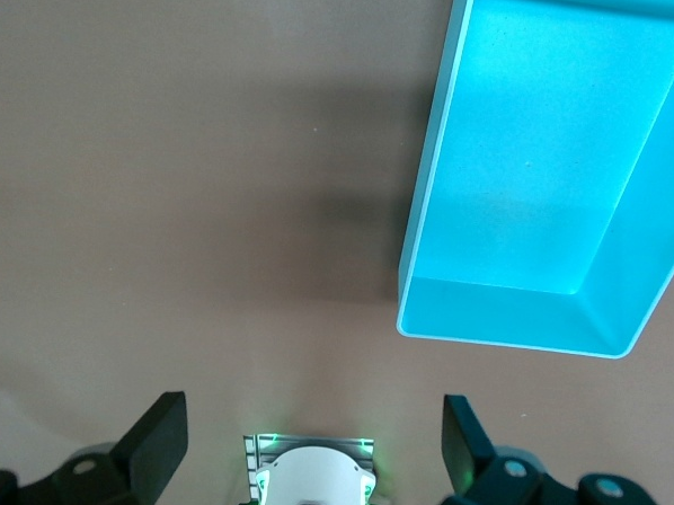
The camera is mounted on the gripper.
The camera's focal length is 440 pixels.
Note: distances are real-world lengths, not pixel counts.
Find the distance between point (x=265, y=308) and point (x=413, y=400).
Close to 0.251 m.
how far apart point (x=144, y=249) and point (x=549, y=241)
About 0.466 m apart.
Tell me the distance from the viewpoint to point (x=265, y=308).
It's about 0.548 m away.
